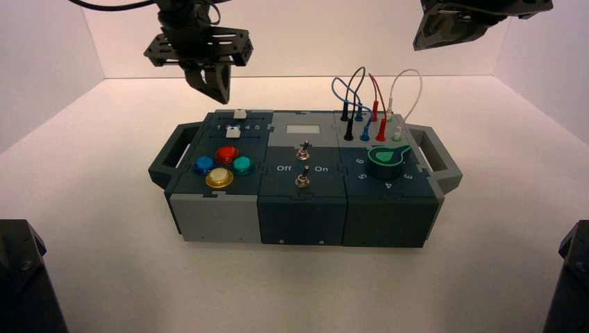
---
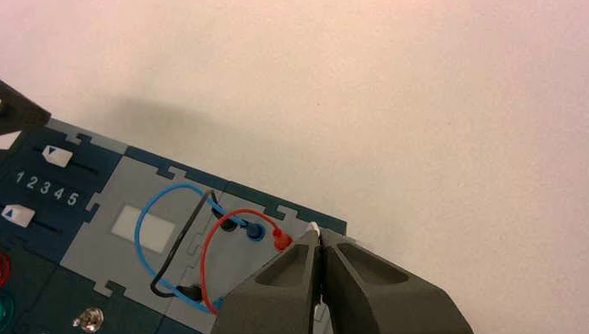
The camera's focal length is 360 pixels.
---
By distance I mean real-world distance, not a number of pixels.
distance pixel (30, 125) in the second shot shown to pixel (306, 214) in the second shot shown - 0.240 meters
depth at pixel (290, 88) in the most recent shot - 0.418 meters
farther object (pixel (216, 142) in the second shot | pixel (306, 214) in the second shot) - pixel (216, 142) in the second shot
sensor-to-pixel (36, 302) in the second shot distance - 0.264 meters
